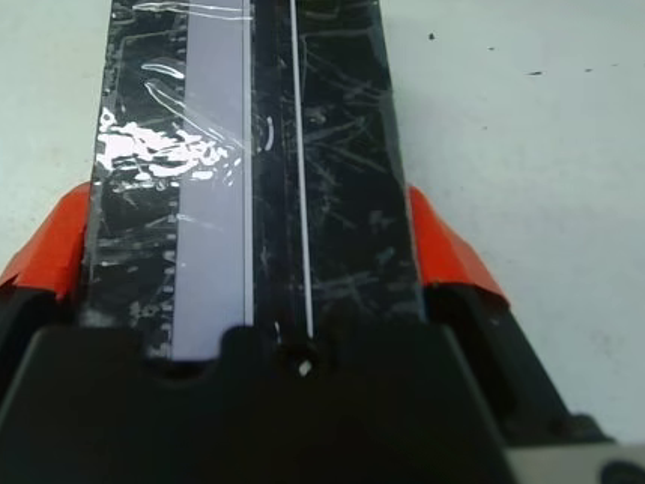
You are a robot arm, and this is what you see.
(1) distance from camera to the spot at pixel (253, 302)? In centimeters, please. Round it. Write numbers in words.
Solution: eight centimetres
(2) How far from the camera would you say the spot at pixel (280, 83) is? In centimeters, please. Round it. Write numbers in words.
Solution: nine centimetres
(3) Give me the range from the camera to the spot at pixel (487, 6). In centimeters, please. Round it. Write numbers in words.
Solution: fifteen centimetres
(4) Seen from the camera, which is farther off, the spot at pixel (130, 90) or the spot at pixel (573, 304)?
Solution: the spot at pixel (573, 304)
(5) how far away is the spot at pixel (320, 148) from the camera in this shot
In centimeters, please. Round it. Write numbers in words.
Solution: nine centimetres
